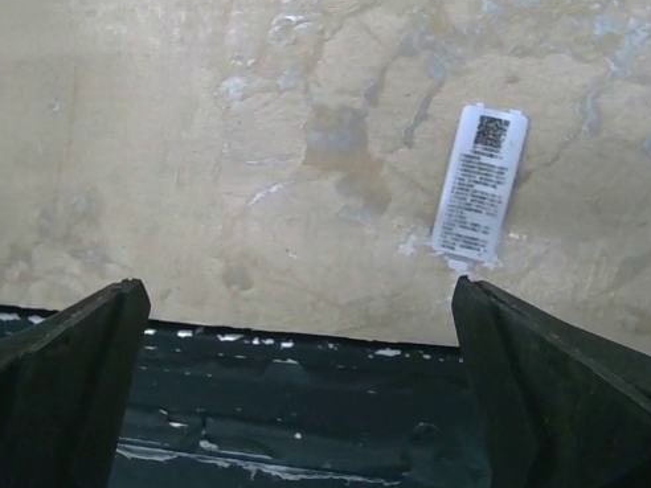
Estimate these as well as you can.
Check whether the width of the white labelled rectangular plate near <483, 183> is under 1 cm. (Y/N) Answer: N
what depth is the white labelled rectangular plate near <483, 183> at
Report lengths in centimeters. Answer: 21.4
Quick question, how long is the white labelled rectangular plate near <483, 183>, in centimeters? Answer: 6.4
